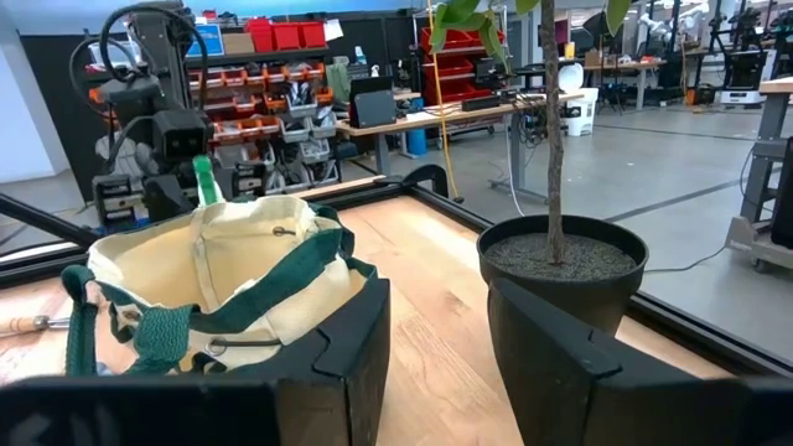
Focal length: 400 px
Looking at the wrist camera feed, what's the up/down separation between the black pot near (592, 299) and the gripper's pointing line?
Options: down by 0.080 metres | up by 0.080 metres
down by 0.080 metres
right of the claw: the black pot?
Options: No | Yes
Yes
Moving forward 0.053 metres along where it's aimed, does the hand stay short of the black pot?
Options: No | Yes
Yes
